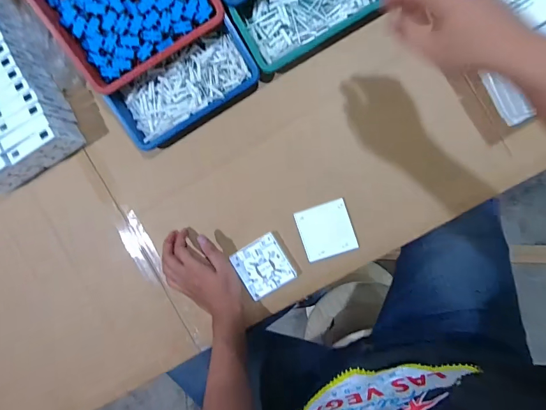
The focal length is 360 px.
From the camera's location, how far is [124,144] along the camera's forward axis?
0.633m

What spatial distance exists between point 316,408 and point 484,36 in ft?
1.402

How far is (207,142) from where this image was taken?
630 millimetres

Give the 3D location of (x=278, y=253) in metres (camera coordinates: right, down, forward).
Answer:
(0.009, 0.084, 0.613)

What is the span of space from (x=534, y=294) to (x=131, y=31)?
153.4 centimetres

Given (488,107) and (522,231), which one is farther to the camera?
(522,231)

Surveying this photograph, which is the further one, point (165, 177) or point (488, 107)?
point (165, 177)

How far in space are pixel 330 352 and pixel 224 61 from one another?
53.3cm

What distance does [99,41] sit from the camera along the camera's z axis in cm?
54.8

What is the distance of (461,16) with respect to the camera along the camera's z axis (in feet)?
1.108

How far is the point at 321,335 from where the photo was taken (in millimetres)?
1015

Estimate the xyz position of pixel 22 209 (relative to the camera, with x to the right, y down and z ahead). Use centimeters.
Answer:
(-46.0, 0.9, 65.4)

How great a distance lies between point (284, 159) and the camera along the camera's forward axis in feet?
2.037

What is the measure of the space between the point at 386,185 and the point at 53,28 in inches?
21.92

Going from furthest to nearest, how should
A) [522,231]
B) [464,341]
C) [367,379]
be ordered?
[522,231] → [464,341] → [367,379]

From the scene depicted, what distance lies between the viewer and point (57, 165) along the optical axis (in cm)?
63.6

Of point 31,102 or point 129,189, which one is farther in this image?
point 129,189

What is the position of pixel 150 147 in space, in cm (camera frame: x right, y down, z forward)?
(-20.5, -9.6, 59.5)

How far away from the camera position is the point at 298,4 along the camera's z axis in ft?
1.855

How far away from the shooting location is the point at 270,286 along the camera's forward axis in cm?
61.7

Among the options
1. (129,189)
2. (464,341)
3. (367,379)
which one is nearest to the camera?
(367,379)

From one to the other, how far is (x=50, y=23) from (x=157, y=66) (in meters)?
0.152

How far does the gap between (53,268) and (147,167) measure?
25.3 centimetres
